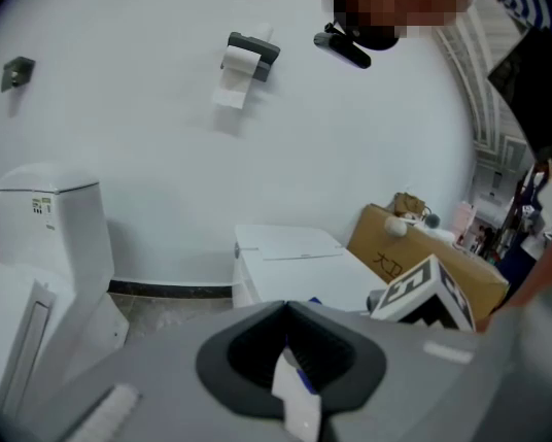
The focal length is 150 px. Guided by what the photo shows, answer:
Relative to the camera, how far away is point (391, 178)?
0.882m

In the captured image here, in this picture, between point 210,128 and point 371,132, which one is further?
point 371,132

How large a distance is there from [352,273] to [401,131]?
101.1 cm

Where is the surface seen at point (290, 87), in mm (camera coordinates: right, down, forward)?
(54, -534, 504)

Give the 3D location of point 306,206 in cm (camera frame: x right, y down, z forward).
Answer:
(14.8, -7.1, 74.2)

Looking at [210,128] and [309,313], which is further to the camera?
[210,128]

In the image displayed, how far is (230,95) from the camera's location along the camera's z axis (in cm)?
41.8

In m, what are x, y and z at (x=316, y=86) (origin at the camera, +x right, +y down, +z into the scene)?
(0.167, -0.577, 0.527)

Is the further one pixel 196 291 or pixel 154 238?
pixel 196 291

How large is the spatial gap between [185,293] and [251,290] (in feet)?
1.988

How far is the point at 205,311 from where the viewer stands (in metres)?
0.685

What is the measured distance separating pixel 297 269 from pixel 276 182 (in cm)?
39.4

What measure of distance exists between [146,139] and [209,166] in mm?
252

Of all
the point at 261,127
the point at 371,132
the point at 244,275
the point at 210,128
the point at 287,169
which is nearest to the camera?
the point at 244,275

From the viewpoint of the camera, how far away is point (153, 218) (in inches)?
20.98

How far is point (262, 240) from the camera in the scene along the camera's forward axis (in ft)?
1.516

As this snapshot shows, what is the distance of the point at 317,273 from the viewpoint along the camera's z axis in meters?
0.386

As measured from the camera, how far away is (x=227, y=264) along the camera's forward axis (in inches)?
28.46

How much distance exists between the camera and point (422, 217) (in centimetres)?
79.7

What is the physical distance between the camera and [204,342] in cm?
5.3

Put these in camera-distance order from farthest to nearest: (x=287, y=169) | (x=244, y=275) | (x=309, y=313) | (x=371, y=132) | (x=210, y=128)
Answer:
(x=371, y=132), (x=287, y=169), (x=210, y=128), (x=244, y=275), (x=309, y=313)

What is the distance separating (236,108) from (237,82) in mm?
92

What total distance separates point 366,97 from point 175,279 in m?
1.334
